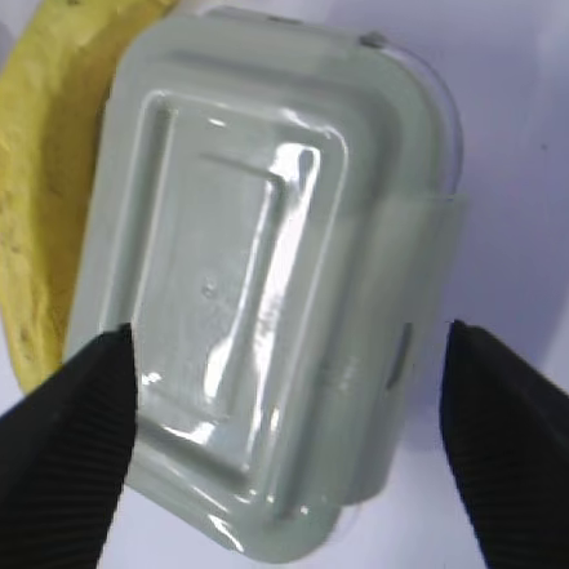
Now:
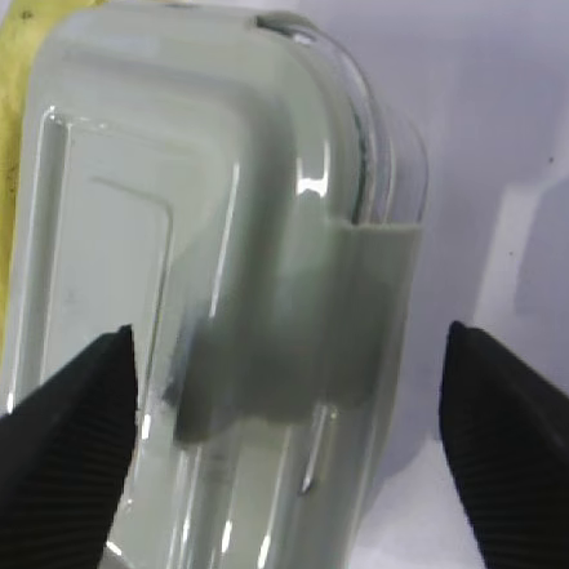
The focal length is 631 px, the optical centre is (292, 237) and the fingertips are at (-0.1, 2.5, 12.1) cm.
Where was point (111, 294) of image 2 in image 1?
[214, 250]
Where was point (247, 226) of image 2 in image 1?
[356, 199]
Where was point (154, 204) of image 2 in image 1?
[264, 179]
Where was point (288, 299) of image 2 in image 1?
[384, 257]
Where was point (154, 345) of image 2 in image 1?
[259, 289]
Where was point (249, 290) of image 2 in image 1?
[354, 250]
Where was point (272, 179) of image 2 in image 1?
[381, 163]
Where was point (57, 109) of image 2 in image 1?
[165, 96]
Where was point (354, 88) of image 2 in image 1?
[439, 94]
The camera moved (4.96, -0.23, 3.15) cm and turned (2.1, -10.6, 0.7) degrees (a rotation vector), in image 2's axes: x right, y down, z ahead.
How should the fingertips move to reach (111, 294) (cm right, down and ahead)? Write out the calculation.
Same point in image 1: (214, 250)
Lens distortion: small
With the camera's turn undone = (214, 250) rotated by (-2.1, 10.6, -0.7) degrees = (331, 273)
Shift in x = 331 - 111 = 220 px
Pixels from centre = 331 - 292 = 39 px
Depth = (focal length * move right - pixels from centre * move ahead) / shift = (631 * 4.96 - 39 * 3.15) / 220 = (3129.76 - 122.85) / 220 = 3006.91 / 220 = 13.7 cm
Right of the camera = (x - centre x) * depth / focal length = (111 - 292) * 13.7 / 631 = -3.9 cm
Down from the camera = (y - centre y) * depth / focal length = (294 - 237) * 13.7 / 631 = 1.2 cm
Offset = (right, down, depth) - fingertips = (-3.9, 1.2, 13.7) - (-0.1, 2.5, 12.1) = (-3.8, -1.3, 1.6) cm
Between the fingers? no
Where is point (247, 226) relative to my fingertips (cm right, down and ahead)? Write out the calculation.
Same point in image 1: (356, 199)
Lens distortion: small
With the camera's turn undone = (356, 199) rotated by (-2.1, 10.6, -0.7) degrees = (477, 220)
Shift in x = 477 - 247 = 230 px
Pixels from centre = 477 - 292 = 185 px
Depth = (focal length * move right - pixels from centre * move ahead) / shift = (631 * 4.96 - 185 * 3.15) / 230 = (3129.76 - 582.75) / 230 = 2547.01 / 230 = 11.1 cm
Right of the camera = (x - centre x) * depth / focal length = (247 - 292) * 11.1 / 631 = -0.8 cm
Down from the camera = (y - centre y) * depth / focal length = (226 - 237) * 11.1 / 631 = -0.2 cm
Offset = (right, down, depth) - fingertips = (-0.8, -0.2, 11.1) - (-0.1, 2.5, 12.1) = (-0.7, -2.7, -1.0) cm
Between the fingers? no
